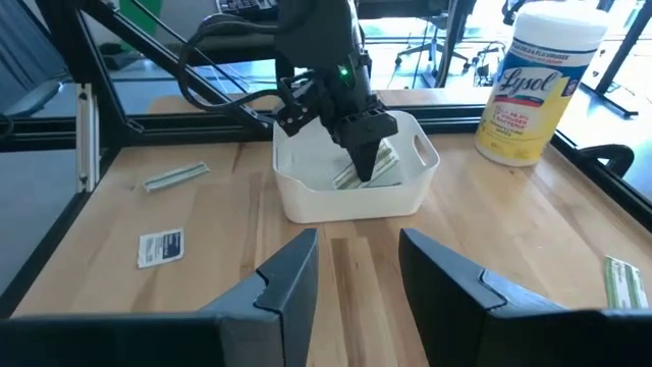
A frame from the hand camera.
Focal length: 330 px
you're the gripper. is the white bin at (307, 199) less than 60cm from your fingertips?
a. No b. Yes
b. Yes
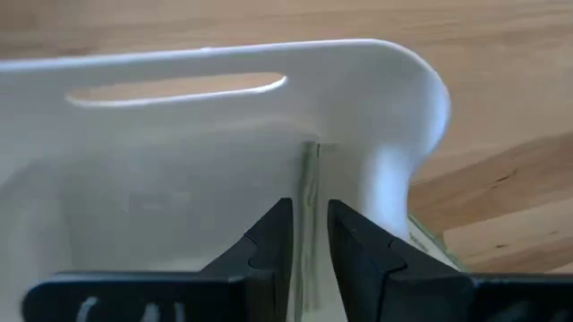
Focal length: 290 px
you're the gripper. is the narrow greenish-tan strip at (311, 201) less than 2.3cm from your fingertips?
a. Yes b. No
b. No
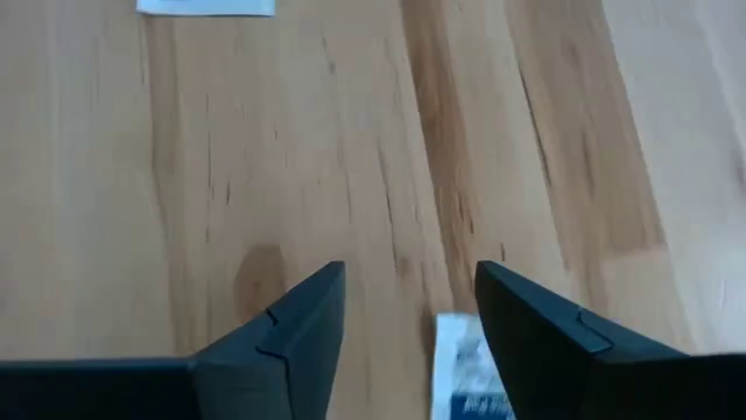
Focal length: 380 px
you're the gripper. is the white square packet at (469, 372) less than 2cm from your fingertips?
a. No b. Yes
a. No
